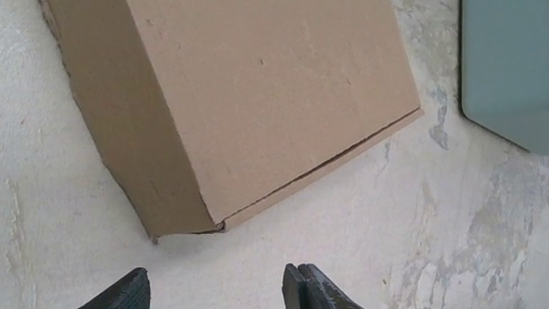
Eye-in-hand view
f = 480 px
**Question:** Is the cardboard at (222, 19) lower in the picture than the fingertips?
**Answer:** No.

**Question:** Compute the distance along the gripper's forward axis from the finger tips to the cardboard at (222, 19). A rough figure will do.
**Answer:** About 0.12 m, forward only.

